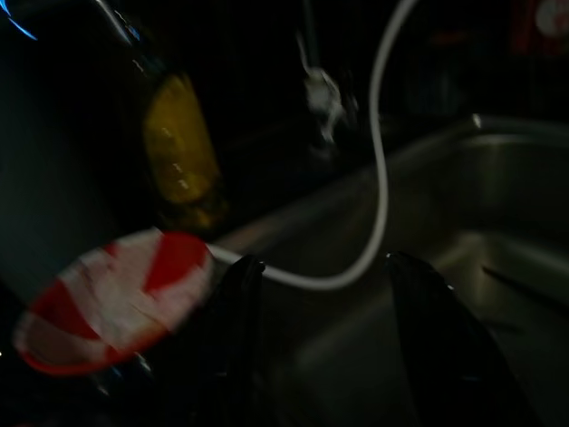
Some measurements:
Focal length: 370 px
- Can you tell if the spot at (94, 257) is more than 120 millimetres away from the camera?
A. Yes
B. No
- A.
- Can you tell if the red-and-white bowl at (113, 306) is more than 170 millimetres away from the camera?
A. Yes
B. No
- A.
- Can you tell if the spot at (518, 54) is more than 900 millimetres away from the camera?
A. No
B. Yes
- A.
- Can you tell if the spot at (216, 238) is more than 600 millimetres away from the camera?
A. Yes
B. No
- B.
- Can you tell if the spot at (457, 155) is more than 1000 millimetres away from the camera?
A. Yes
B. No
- B.
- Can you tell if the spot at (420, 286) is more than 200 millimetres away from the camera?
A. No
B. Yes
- A.
